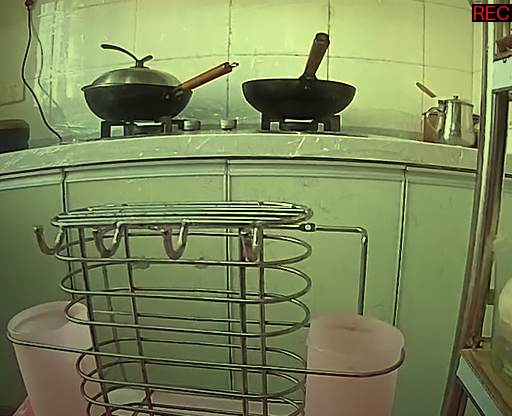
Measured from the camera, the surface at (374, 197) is 100.4 cm away.
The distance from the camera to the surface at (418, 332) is 103.8 cm.
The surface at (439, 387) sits 105.8 cm from the camera.
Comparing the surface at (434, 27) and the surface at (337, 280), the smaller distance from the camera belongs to the surface at (337, 280).
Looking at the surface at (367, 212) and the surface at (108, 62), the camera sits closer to the surface at (367, 212).
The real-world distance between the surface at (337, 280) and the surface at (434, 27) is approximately 103.2 cm.
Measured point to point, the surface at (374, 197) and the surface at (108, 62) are 108.3 cm apart.
